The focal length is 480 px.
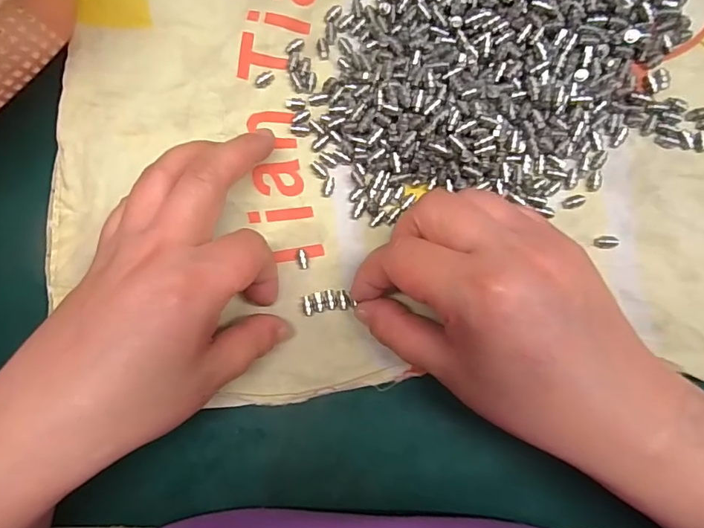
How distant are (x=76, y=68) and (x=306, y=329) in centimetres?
17.6

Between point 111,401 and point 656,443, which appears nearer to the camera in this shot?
point 111,401

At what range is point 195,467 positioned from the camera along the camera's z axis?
23.2cm

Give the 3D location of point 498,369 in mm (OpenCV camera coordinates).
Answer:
(52, 38, 180)

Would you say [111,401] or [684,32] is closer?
[111,401]

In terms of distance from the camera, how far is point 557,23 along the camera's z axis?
0.249m

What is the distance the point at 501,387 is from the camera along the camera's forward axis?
182 millimetres

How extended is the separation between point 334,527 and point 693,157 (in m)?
0.252

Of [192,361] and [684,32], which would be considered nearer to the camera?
[192,361]

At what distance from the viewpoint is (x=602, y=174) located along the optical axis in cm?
25.5

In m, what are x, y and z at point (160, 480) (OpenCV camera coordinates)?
(-0.096, 0.108, 0.229)

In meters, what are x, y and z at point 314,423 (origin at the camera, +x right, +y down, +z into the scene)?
(-0.020, 0.080, 0.238)

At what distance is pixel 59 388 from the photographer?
15.4 centimetres

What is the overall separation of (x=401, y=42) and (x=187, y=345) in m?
0.180

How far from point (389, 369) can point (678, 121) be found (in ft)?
0.626

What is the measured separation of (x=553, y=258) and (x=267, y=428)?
0.153 m

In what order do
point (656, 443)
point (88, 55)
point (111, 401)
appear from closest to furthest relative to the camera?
point (111, 401)
point (656, 443)
point (88, 55)

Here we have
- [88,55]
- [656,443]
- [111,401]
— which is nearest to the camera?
[111,401]

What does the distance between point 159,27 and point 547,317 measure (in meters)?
0.230

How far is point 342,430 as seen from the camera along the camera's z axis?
240 mm

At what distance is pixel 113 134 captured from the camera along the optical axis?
0.235 meters

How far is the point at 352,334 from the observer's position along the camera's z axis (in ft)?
0.797

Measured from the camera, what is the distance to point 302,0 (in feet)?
0.797
